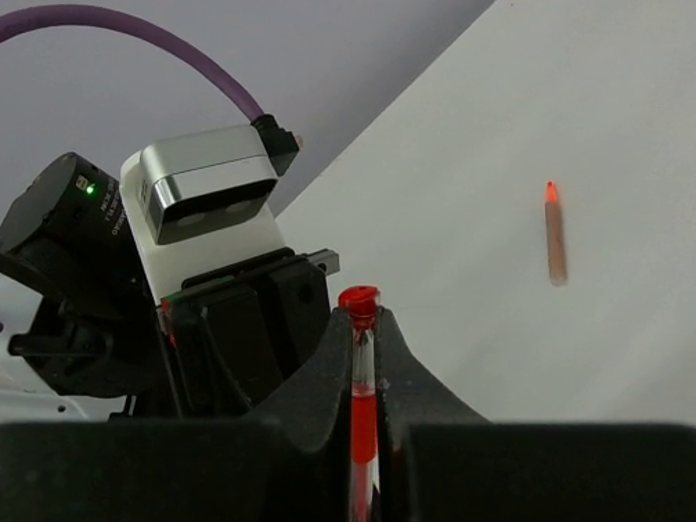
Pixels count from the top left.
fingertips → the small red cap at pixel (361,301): 0.9cm.
